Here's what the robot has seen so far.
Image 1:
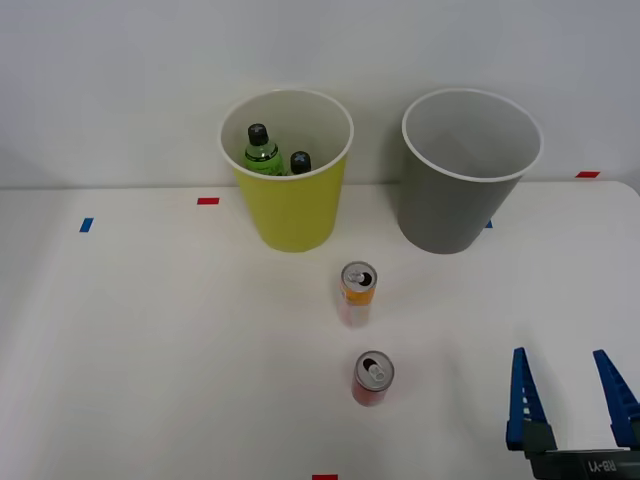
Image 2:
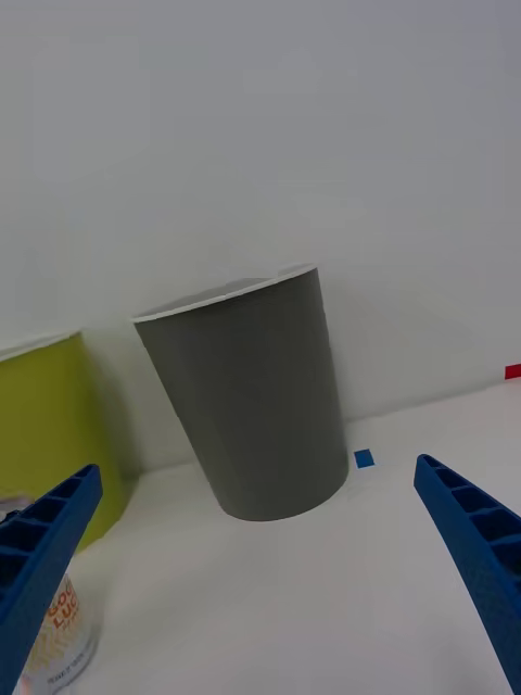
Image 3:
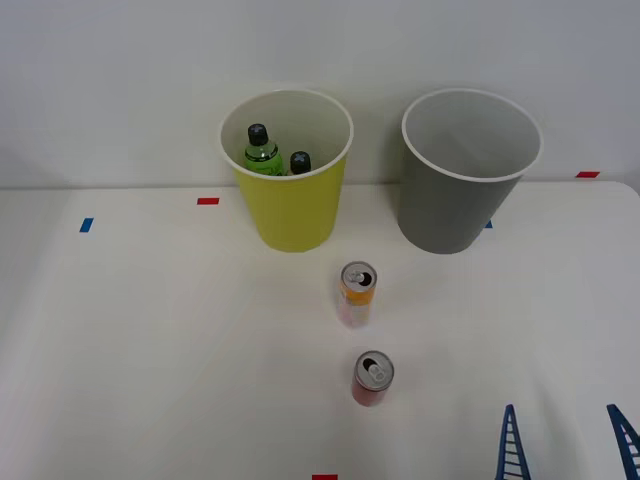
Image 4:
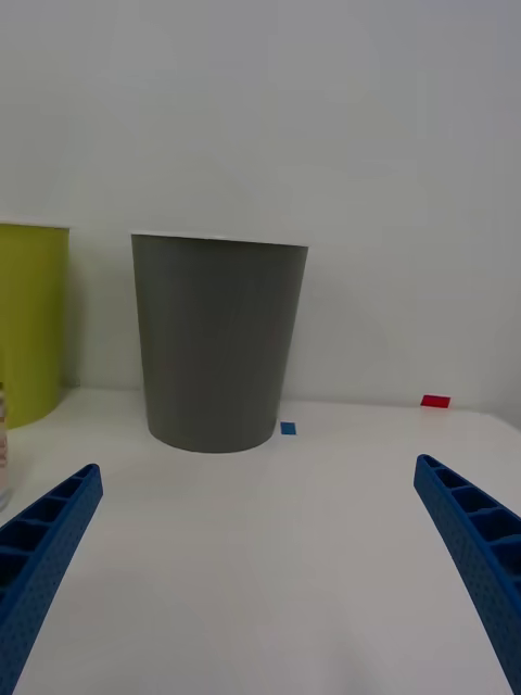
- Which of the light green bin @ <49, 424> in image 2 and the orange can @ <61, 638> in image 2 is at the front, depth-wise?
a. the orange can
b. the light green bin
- a
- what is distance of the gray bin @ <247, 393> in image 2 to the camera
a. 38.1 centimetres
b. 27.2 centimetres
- a
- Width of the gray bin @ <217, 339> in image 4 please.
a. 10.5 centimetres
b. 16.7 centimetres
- b
